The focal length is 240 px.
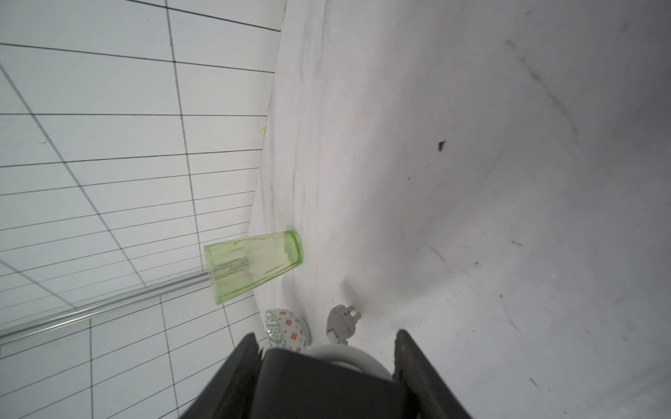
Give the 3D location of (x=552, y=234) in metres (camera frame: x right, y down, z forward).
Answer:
(0.118, 0.012, 0.122)

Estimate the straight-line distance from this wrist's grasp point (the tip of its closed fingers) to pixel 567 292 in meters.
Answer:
0.127

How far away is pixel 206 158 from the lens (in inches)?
17.57

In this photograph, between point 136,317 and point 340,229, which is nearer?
point 340,229

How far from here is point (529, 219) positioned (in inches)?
5.10

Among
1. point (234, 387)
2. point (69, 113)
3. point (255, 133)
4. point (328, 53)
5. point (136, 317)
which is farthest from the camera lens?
point (136, 317)

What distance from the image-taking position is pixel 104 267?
55.5cm

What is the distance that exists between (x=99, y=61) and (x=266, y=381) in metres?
0.384

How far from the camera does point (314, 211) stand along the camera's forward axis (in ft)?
1.123

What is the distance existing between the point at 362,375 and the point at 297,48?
33.7 cm

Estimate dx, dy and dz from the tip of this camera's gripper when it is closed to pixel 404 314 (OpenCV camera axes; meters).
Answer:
(0.074, 0.044, 0.131)

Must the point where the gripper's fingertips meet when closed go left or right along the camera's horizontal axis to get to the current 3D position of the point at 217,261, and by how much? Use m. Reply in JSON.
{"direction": "left", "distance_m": 0.148}

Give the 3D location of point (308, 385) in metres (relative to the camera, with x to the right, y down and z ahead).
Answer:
(-0.006, 0.051, 0.073)

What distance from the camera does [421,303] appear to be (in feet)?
0.678

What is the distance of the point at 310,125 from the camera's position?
0.308 metres

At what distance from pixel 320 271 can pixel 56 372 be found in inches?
29.85

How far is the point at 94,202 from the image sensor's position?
1.352 feet

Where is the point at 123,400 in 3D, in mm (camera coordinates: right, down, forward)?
(-517, 453, 594)

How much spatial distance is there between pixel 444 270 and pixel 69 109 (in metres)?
0.463

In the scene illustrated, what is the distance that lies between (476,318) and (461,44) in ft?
0.555

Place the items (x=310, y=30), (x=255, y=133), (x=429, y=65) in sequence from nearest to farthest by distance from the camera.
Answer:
(x=429, y=65) → (x=310, y=30) → (x=255, y=133)

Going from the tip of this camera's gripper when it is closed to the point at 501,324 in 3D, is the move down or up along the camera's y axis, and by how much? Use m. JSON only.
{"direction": "down", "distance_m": 0.019}

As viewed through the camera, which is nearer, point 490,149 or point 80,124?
point 490,149

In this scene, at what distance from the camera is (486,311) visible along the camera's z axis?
0.521 feet

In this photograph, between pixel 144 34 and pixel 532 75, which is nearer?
pixel 532 75

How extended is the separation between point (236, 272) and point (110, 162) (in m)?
0.270

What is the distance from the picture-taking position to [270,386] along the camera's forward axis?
7.2 cm
